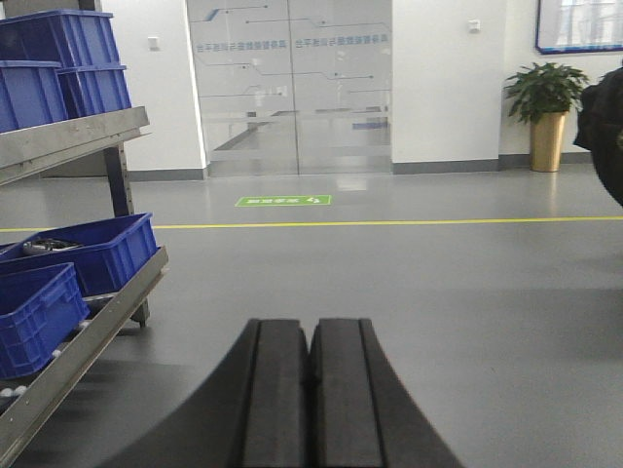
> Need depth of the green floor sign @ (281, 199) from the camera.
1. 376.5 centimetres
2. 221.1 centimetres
1
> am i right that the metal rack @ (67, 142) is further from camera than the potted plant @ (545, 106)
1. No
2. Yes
1
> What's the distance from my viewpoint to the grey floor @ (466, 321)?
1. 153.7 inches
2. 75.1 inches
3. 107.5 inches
2
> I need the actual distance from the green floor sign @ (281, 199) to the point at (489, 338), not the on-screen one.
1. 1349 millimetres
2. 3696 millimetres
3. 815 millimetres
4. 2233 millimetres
4
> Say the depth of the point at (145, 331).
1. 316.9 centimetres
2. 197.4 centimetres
2
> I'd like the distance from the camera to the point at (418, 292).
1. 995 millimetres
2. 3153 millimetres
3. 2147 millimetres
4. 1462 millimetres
3
